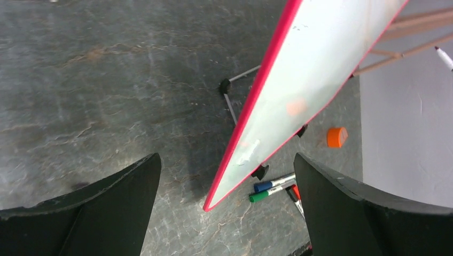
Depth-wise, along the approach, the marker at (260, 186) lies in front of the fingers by 3.8 inches.
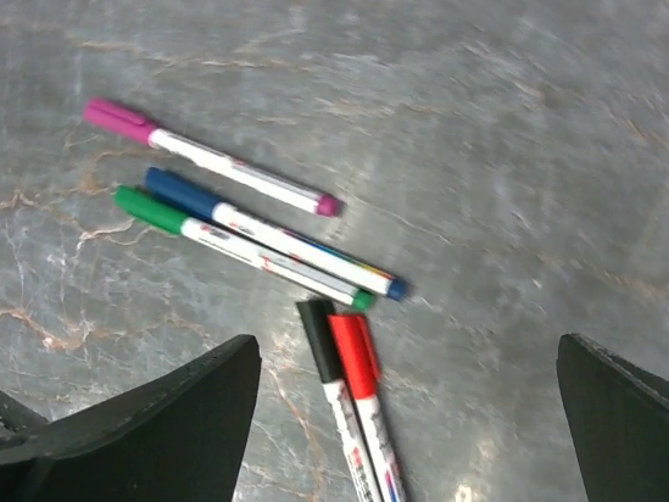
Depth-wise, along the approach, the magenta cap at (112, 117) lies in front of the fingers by 5.8 inches.
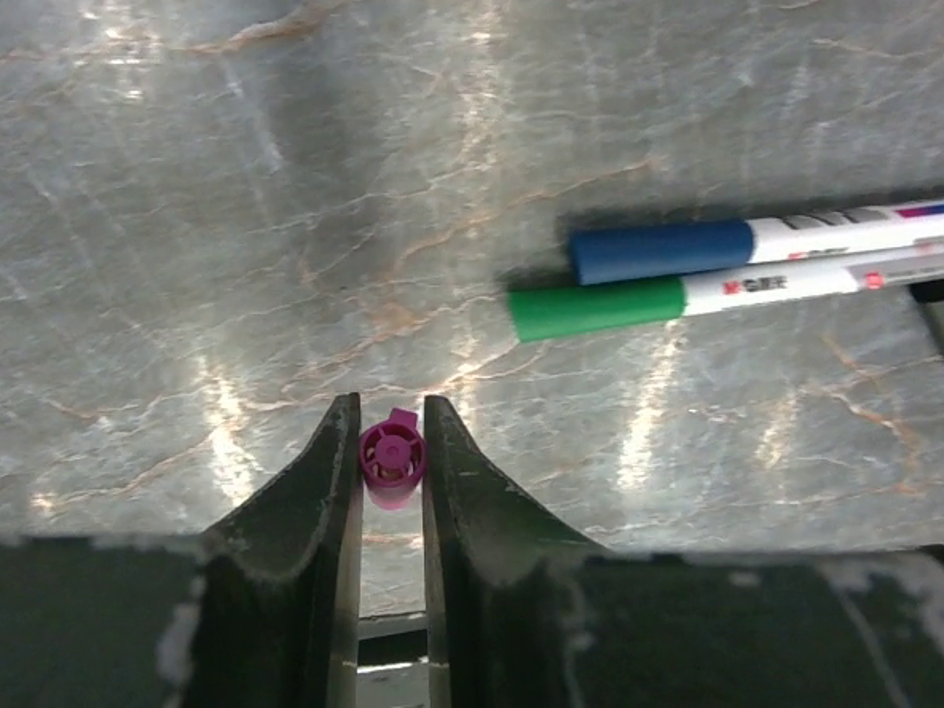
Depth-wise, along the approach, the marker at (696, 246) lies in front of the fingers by 1.2 inches.
